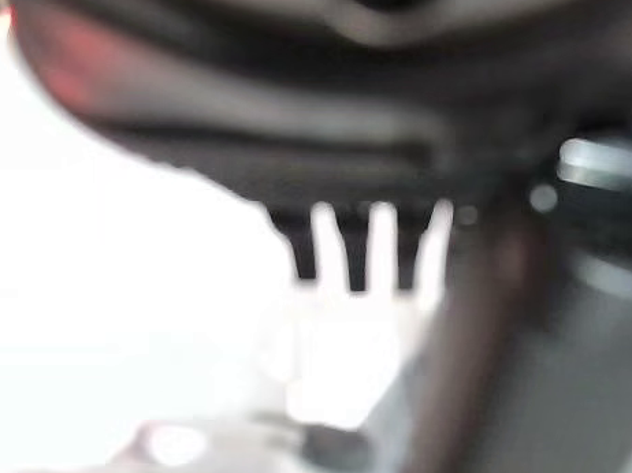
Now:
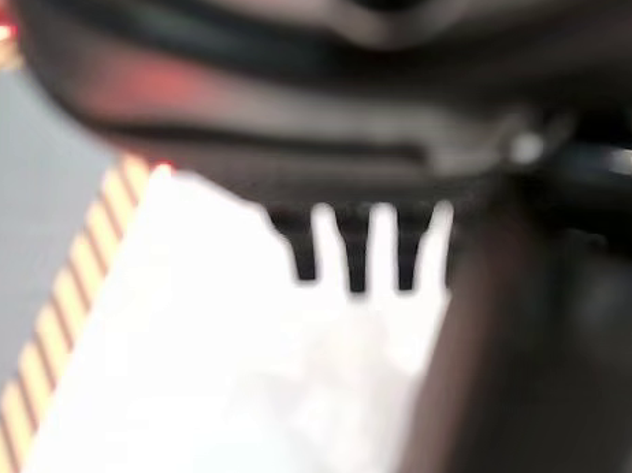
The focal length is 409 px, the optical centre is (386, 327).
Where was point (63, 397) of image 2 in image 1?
out of view
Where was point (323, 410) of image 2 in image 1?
[168, 349]
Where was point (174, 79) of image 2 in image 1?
on the gripper
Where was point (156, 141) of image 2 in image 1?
on the gripper
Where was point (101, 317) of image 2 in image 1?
out of view
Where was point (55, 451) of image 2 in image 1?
out of view
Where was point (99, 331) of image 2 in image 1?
out of view
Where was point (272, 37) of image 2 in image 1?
on the gripper
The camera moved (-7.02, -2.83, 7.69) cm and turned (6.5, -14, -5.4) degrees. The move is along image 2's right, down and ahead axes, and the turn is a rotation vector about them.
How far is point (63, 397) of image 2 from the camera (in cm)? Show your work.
In image 1: out of view, so can't triangulate
Depth ≈ 53.8 cm
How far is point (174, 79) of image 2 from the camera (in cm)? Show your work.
In image 1: it moves with the camera, so can't triangulate
Depth ≈ 3.9 cm
